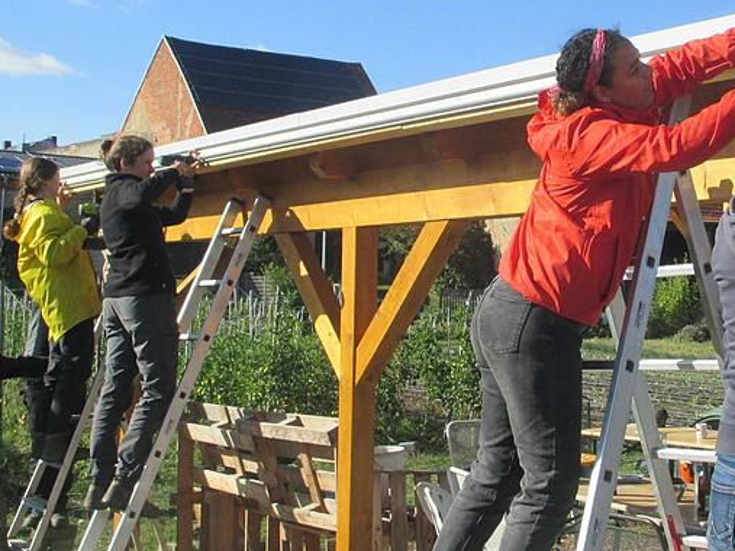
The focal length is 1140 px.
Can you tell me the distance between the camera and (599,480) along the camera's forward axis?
10.3 ft

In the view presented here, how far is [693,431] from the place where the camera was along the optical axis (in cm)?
936

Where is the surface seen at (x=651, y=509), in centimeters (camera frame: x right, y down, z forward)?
(172, 142, 681)

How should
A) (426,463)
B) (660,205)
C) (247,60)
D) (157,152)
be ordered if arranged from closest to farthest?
1. (660,205)
2. (157,152)
3. (426,463)
4. (247,60)

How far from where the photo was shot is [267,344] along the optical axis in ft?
43.6

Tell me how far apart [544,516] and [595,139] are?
1.05 metres

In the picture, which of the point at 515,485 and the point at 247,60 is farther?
the point at 247,60

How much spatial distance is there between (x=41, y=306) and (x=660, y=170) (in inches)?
184

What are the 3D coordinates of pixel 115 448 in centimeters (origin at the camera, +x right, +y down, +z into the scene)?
(-131, 90, 598)

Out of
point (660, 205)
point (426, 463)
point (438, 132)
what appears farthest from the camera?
point (426, 463)

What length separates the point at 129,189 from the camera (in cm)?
577

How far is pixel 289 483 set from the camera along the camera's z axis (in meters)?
7.07

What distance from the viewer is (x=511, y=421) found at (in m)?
3.24

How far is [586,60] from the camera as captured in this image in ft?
10.5

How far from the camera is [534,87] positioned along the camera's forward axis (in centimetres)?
392

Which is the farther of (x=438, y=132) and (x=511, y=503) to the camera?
(x=438, y=132)

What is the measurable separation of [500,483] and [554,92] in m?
1.18

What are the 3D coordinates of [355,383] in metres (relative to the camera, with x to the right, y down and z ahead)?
(-0.06, 0.55, 5.86)

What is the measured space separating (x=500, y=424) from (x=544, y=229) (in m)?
0.62

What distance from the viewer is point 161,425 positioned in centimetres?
575

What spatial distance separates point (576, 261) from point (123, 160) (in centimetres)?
342

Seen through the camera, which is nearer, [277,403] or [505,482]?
[505,482]

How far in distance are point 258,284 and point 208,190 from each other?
27307mm
